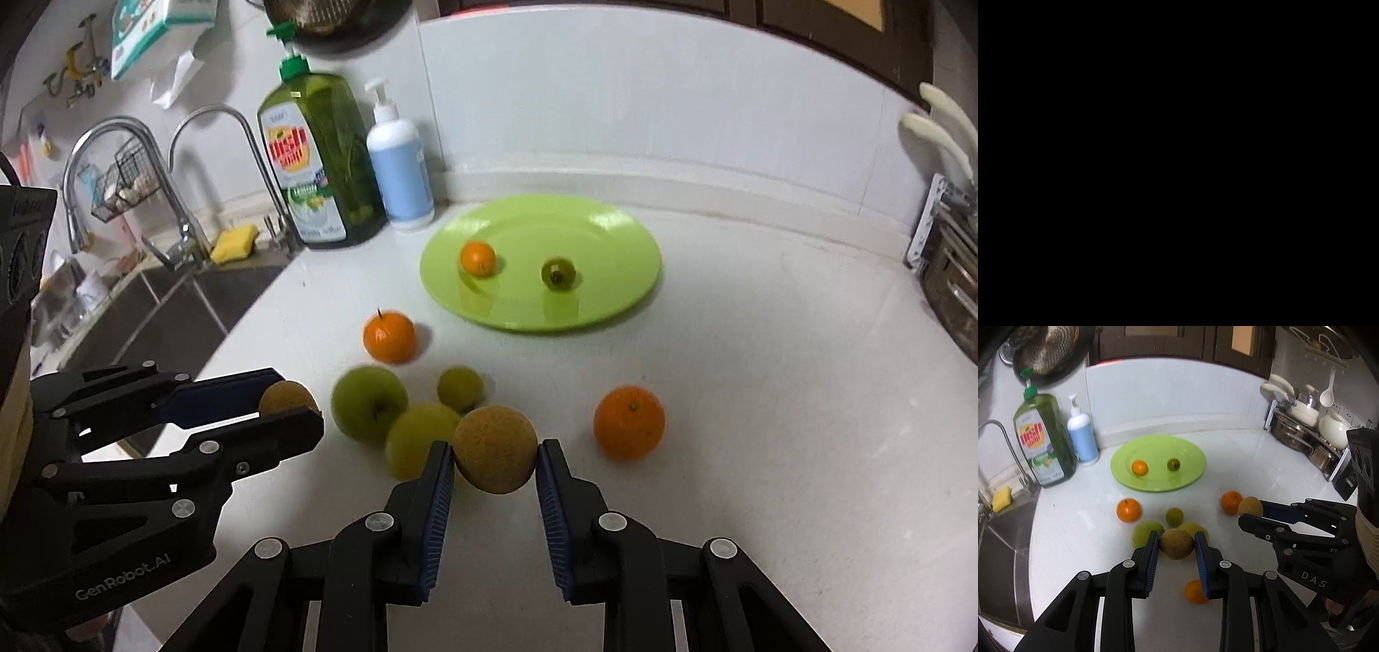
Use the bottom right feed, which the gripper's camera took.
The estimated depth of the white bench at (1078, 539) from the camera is 22 centimeters.
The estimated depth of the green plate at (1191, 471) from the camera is 33 centimeters.
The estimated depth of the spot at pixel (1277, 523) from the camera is 11 centimeters.
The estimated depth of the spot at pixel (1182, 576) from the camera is 19 centimeters.
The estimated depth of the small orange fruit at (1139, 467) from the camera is 31 centimeters.
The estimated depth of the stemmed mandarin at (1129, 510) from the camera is 23 centimeters.
